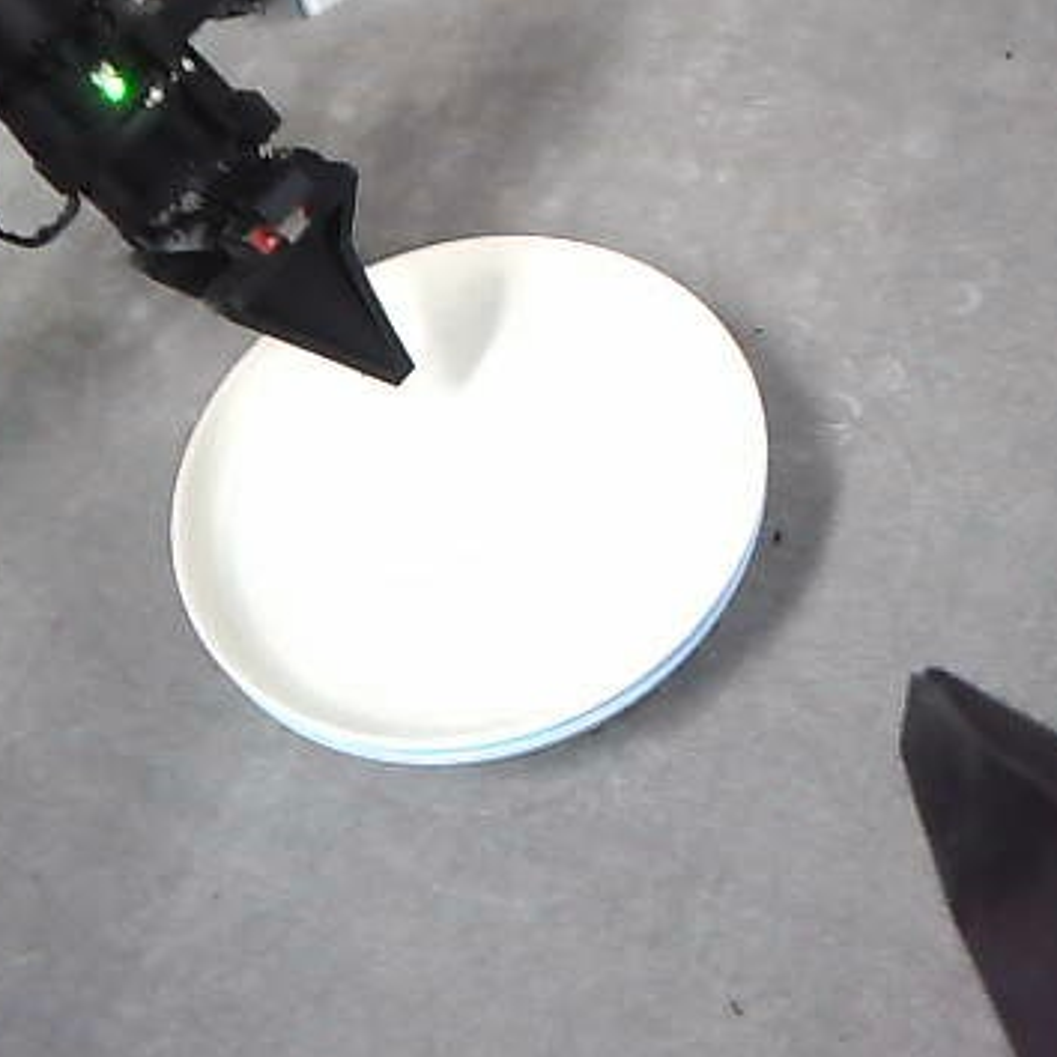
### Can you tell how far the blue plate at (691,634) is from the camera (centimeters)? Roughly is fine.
about 41 centimeters

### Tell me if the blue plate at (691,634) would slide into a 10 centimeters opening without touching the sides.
nope

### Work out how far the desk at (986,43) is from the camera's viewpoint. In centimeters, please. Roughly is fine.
about 55 centimeters

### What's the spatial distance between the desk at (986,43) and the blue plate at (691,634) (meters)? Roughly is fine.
about 0.30 meters

